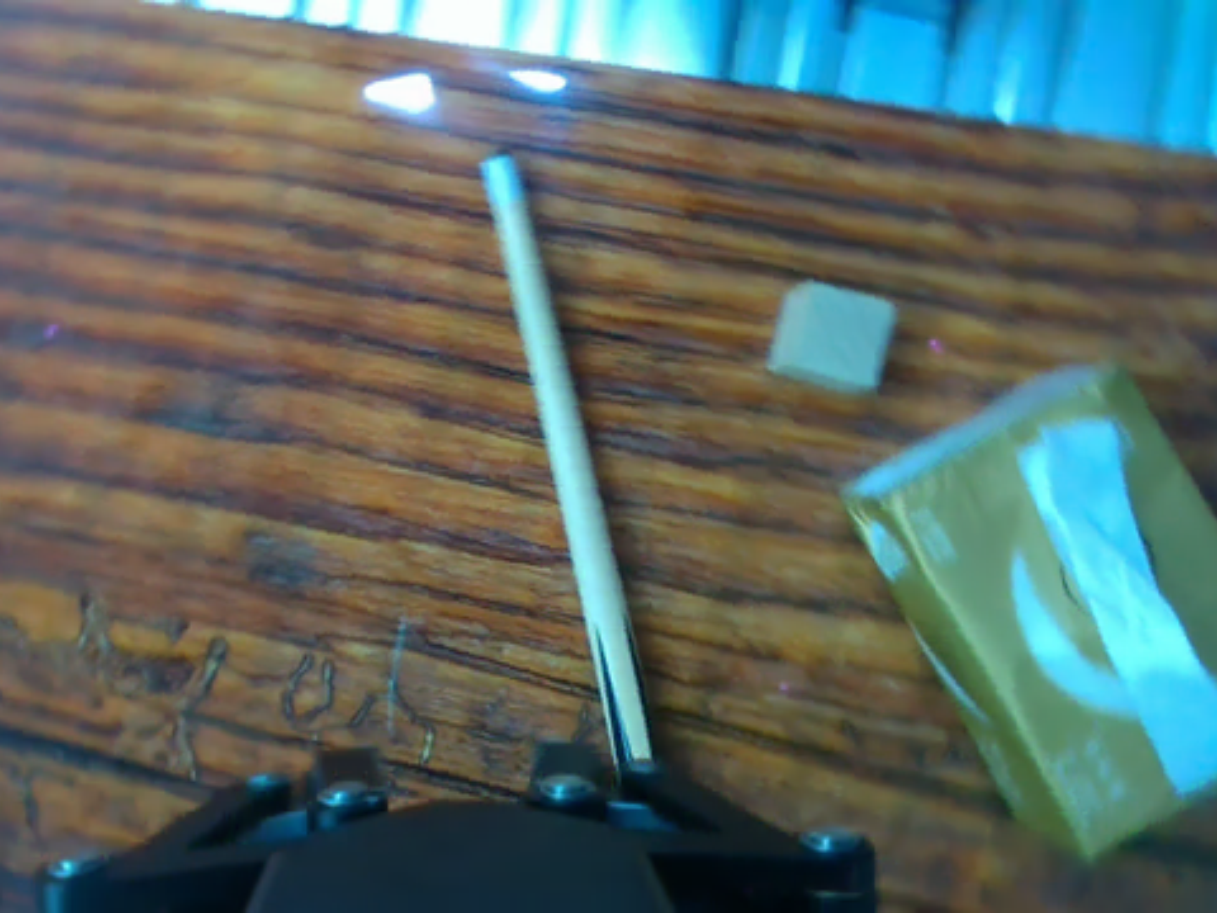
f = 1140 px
Measured from the camera, the small tan cube @ 832,333 is 16 in away.
